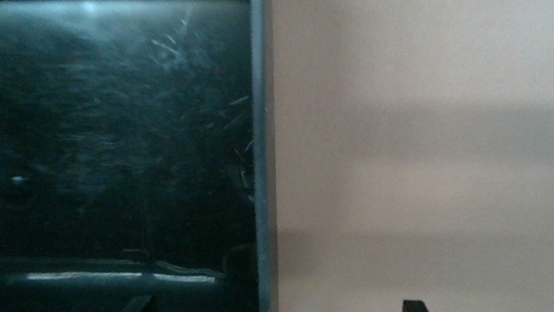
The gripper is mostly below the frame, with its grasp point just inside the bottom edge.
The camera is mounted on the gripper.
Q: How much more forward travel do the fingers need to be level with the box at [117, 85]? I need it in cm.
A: Still 7.1 centimeters.
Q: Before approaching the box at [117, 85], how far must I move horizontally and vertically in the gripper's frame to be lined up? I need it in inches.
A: Go 3.6 inches left and 3.6 inches up.
